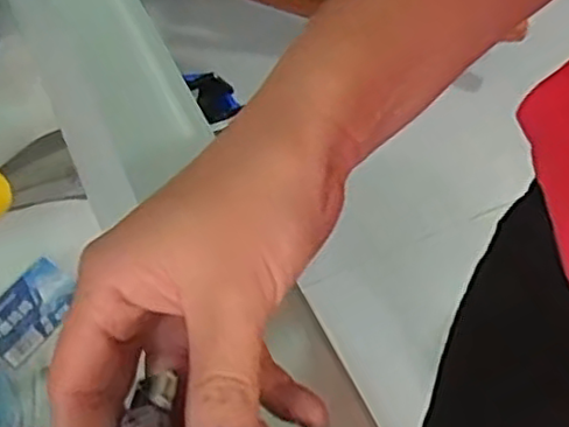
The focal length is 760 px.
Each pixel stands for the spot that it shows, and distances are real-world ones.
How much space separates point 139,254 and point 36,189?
1.600 ft

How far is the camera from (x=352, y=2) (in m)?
0.26

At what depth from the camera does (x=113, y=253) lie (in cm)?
22.4

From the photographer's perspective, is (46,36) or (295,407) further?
(46,36)

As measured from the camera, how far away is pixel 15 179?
67.0 cm

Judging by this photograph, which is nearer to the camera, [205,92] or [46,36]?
[46,36]

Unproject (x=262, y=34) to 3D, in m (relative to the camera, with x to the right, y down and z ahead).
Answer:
(-0.048, -0.397, 1.670)

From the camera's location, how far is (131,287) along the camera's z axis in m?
0.22

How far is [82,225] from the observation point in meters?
0.66

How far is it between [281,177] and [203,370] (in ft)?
0.19

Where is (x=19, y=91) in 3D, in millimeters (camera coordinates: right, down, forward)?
(-254, -116, 699)

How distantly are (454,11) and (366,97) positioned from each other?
0.05 meters

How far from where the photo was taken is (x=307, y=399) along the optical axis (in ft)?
0.79

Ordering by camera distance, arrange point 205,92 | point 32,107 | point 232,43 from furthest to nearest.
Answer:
point 232,43 → point 205,92 → point 32,107

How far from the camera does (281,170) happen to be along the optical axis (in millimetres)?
220

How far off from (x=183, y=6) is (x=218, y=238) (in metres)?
1.52

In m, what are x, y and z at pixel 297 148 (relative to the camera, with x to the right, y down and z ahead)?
(0.004, -0.019, 0.224)

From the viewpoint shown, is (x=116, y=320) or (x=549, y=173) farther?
(x=549, y=173)

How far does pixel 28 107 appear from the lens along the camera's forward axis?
69.6cm

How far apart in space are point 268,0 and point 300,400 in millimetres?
1609

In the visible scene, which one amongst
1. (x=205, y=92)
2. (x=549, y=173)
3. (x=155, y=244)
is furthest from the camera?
(x=205, y=92)

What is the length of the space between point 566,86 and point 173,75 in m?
0.37

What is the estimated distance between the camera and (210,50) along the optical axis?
5.269ft
